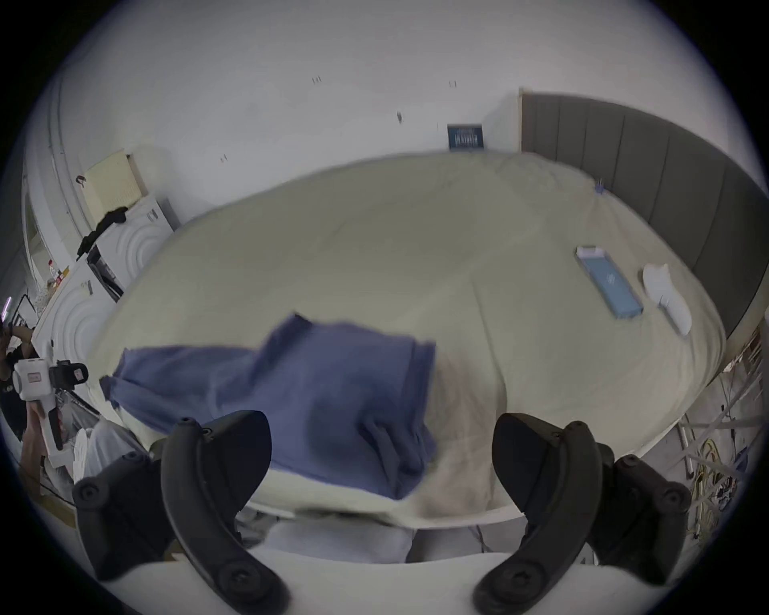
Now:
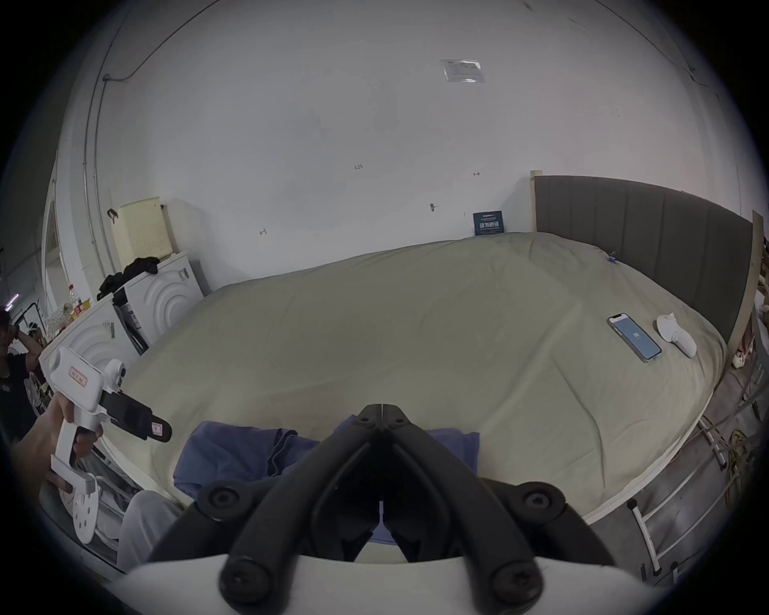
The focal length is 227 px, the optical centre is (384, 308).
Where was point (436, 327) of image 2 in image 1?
[347, 237]
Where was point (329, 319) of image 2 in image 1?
[256, 236]
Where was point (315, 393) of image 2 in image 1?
[217, 310]
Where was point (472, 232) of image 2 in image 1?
[445, 145]
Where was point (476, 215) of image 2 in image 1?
[451, 128]
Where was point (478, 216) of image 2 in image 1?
[453, 129]
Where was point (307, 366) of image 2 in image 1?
[221, 285]
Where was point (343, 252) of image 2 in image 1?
[304, 168]
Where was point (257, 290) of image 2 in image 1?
[216, 216]
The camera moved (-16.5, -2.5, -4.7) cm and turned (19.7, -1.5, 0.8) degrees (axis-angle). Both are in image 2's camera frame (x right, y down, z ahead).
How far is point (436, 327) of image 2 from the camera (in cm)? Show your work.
Match in image 1: (347, 237)
Lens distortion: small
Corrected for the turn = (347, 237) rotated by (-19.7, 1.5, -0.8) degrees = (354, 318)
Shift in x = 354 - 436 = -82 px
Pixels from centre = 354 - 384 = -30 px
Depth = (focal length × move right - pixels from centre × move ahead) / shift = (227 × (-16.5) - (-30) × (-4.7)) / (-82) = (-3745.5 - 141) / (-82) = -3886.5 / (-82) = 47.4 cm
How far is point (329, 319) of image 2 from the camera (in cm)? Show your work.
Match in image 1: (256, 236)
Lens distortion: too large to triangulate
Depth ≈ 58.2 cm
